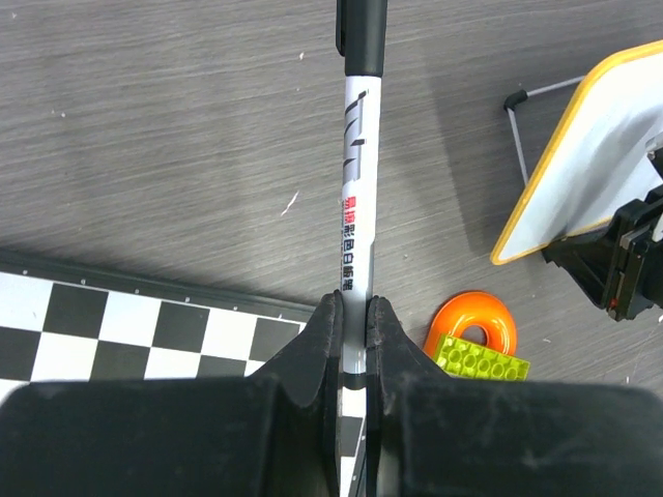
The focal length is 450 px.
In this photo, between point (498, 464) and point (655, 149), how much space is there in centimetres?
32.3

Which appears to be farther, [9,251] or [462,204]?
[462,204]

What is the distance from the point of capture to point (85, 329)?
326 mm

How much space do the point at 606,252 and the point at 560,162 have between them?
9.9 centimetres

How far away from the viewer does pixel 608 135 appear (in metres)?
0.291

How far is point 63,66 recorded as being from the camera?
33.3cm

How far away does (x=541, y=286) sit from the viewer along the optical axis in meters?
0.443

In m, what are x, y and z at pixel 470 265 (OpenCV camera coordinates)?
(0.134, 0.016, 0.422)

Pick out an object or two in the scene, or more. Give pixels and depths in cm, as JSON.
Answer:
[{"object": "board", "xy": [636, 124], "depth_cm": 29.5}, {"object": "white marker", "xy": [358, 176], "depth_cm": 12.6}]

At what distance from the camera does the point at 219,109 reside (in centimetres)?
36.0

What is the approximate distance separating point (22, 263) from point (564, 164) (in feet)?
1.236

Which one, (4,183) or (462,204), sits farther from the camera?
(462,204)

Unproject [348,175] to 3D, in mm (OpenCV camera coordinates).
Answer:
(5, -21, 127)

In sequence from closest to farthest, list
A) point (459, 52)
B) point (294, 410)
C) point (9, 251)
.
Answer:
1. point (294, 410)
2. point (9, 251)
3. point (459, 52)

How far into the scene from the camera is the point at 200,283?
14.25 inches

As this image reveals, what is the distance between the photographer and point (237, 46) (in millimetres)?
361

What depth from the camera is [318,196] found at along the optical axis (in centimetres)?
38.3

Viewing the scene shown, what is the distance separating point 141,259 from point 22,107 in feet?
0.434
